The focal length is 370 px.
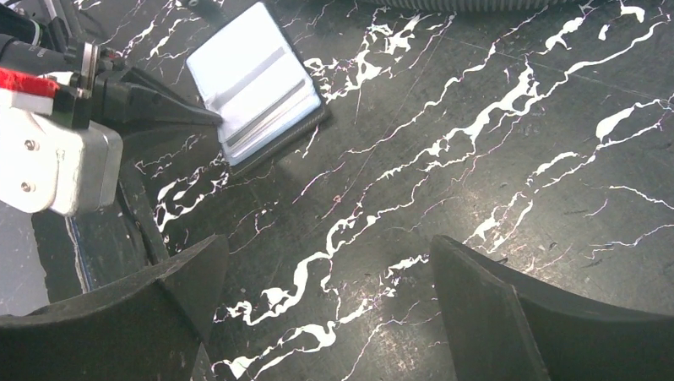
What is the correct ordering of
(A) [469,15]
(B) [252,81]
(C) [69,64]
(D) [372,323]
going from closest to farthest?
(C) [69,64] → (D) [372,323] → (A) [469,15] → (B) [252,81]

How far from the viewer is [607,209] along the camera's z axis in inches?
8.75

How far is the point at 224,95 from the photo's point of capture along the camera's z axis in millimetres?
335

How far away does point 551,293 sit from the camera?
0.278ft

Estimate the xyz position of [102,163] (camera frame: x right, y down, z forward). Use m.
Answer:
(-0.111, -0.013, 0.171)

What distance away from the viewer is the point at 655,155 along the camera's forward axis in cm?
22.0

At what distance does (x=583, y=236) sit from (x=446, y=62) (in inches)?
6.05

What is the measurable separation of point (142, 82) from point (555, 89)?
297 millimetres

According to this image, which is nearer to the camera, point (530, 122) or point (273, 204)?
point (530, 122)

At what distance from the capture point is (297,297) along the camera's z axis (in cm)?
27.9

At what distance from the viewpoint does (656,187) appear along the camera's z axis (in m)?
0.216

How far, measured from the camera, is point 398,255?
260 millimetres

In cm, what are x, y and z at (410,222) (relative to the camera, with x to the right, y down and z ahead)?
(5.3, 2.3, 26.2)

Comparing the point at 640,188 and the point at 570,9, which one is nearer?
the point at 640,188

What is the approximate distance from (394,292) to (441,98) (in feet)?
0.479

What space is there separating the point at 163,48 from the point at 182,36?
0.086 ft

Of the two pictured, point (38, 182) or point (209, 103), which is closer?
point (38, 182)

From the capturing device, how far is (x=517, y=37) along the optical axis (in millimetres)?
265

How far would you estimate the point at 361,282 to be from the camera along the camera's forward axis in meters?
0.265

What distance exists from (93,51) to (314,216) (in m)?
0.177

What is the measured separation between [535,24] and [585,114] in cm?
7.6

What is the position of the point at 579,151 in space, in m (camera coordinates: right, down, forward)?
(0.155, -0.025, 0.235)

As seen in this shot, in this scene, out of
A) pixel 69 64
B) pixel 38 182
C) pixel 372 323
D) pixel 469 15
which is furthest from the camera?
pixel 469 15
